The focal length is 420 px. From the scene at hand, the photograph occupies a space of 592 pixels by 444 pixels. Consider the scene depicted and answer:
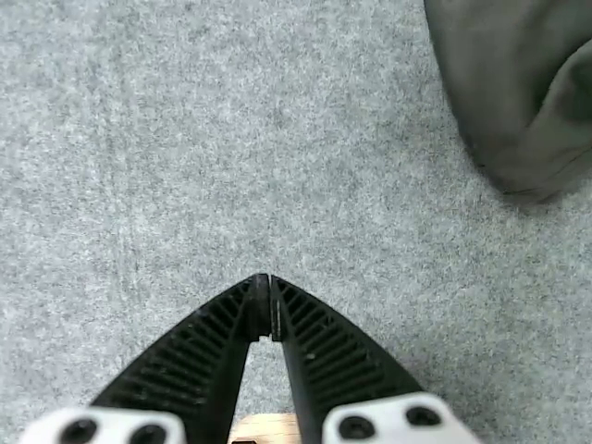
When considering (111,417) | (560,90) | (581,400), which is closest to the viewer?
(111,417)

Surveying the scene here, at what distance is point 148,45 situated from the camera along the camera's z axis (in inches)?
8.61

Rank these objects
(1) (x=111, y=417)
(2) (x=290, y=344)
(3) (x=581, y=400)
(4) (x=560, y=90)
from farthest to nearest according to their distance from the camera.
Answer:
(3) (x=581, y=400)
(4) (x=560, y=90)
(2) (x=290, y=344)
(1) (x=111, y=417)

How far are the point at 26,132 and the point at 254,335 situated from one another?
0.605 ft

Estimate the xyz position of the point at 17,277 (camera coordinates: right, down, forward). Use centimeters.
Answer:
(-15.1, 3.3, 23.7)

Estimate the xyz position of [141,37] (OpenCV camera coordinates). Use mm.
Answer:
(-75, -93, 218)

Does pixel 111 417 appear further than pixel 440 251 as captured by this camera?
No

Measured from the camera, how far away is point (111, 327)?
0.789 ft

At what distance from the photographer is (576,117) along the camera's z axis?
205 mm

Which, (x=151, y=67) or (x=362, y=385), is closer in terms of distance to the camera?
(x=362, y=385)

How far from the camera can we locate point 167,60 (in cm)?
22.0

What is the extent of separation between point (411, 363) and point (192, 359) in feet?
0.592

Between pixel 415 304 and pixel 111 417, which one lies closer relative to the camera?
pixel 111 417

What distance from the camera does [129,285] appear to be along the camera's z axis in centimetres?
23.7

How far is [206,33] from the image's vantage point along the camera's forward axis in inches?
8.57

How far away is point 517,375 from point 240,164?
197 millimetres

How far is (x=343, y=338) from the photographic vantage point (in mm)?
100

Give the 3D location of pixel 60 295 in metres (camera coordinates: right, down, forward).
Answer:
(-0.127, 0.044, 0.238)

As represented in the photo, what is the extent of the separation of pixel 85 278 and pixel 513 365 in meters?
0.247

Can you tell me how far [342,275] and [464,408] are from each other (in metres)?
0.106

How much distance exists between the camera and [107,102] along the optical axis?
0.223 metres

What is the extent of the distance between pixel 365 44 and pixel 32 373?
26.2 centimetres

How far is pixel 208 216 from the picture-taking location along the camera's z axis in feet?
0.756
